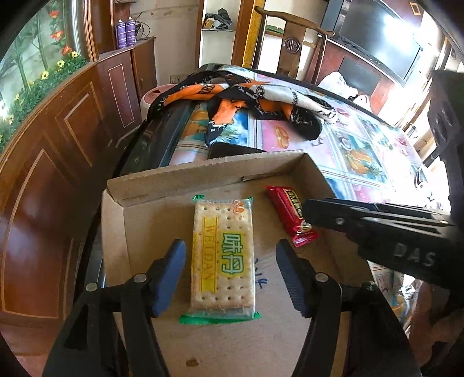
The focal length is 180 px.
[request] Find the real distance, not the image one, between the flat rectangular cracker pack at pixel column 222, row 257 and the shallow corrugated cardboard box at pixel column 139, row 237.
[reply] I'd say 3.1 in.
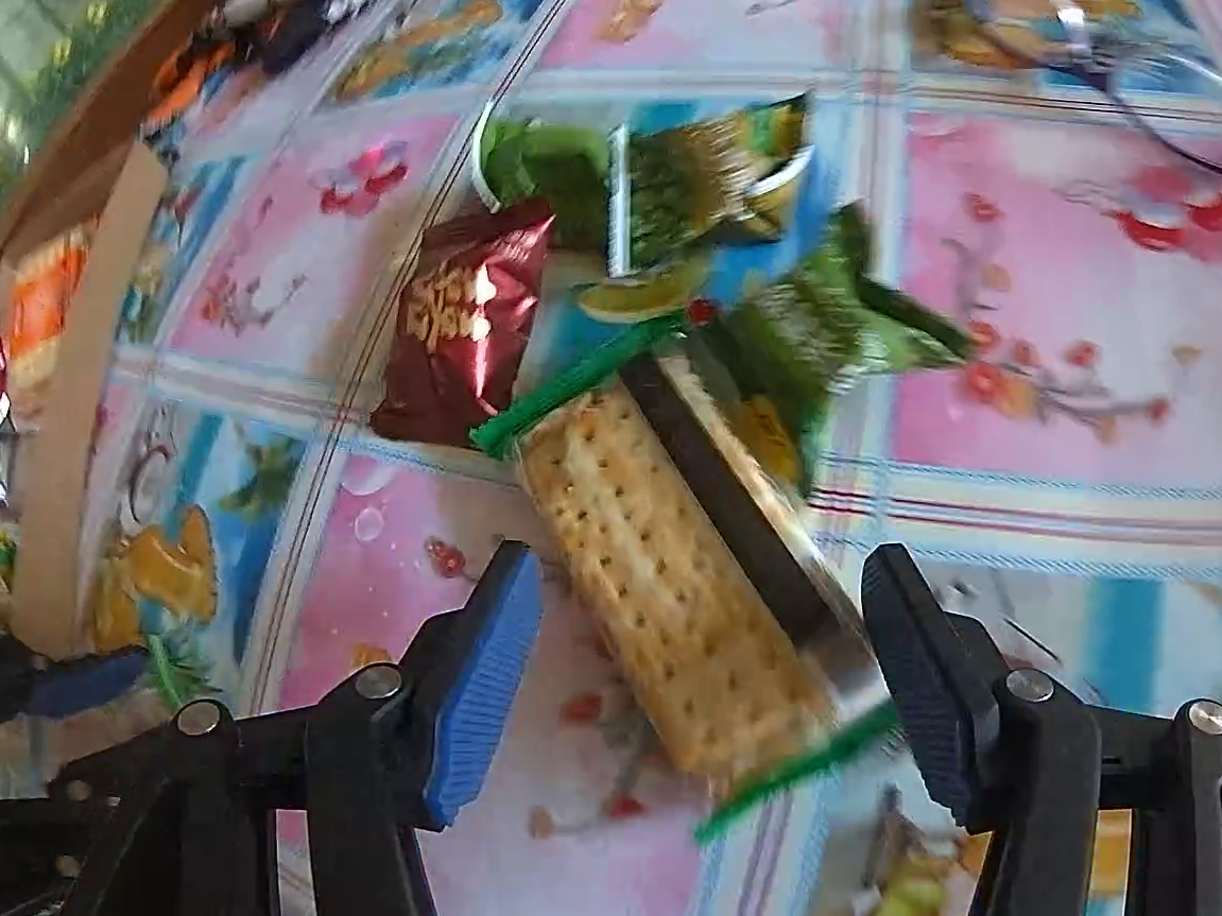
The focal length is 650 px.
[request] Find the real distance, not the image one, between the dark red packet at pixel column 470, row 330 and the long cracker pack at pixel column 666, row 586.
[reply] I'd say 3.1 in.
